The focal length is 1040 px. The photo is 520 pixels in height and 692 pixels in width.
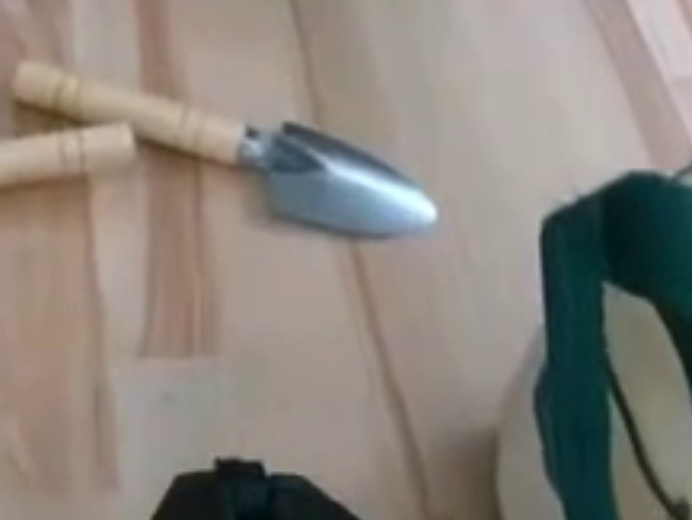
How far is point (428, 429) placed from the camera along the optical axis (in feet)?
1.214

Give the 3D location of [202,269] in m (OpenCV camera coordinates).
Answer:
(-0.054, 0.004, 0.381)

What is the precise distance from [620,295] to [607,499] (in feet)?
0.151

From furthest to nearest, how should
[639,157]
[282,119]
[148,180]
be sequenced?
[639,157], [282,119], [148,180]

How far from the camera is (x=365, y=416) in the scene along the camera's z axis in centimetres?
36.6

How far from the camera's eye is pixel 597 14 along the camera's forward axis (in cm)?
51.9

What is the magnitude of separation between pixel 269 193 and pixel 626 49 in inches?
7.86

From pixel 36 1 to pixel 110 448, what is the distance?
0.672 ft

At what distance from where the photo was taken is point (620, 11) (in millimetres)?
525

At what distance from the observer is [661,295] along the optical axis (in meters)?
0.240

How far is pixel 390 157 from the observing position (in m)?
0.437

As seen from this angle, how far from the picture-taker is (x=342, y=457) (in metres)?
0.354

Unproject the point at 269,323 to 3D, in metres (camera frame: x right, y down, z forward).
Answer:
(-0.029, 0.023, 0.376)

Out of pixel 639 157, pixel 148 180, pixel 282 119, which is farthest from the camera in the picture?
pixel 639 157

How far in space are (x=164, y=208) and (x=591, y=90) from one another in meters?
0.206

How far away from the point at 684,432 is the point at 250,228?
0.645 ft

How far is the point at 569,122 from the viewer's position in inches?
18.69

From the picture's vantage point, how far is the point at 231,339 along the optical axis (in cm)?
36.8

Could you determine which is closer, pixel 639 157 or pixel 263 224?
pixel 263 224

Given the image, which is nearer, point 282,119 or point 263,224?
point 263,224

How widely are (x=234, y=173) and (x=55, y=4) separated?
0.110 m

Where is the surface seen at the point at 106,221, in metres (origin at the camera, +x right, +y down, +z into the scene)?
(-0.089, -0.014, 0.382)
